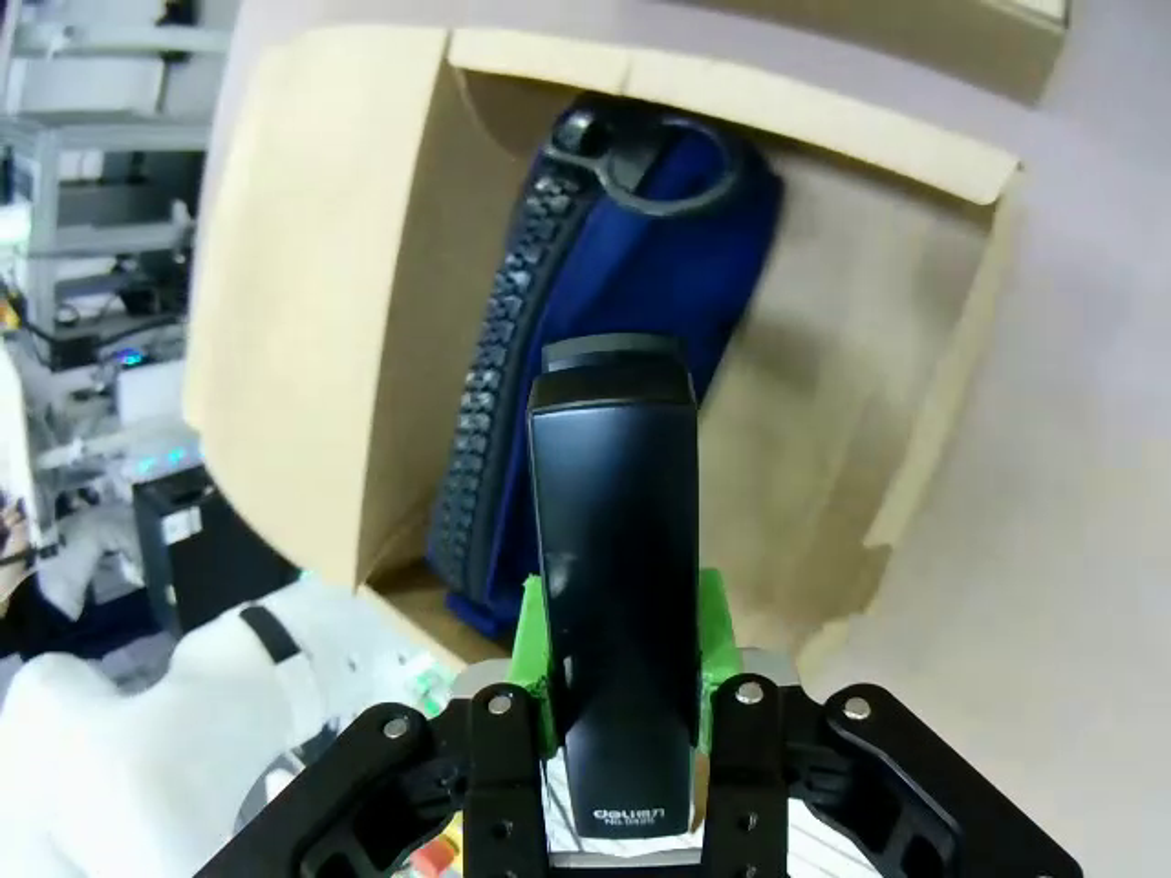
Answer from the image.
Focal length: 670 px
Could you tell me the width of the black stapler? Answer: 26 mm
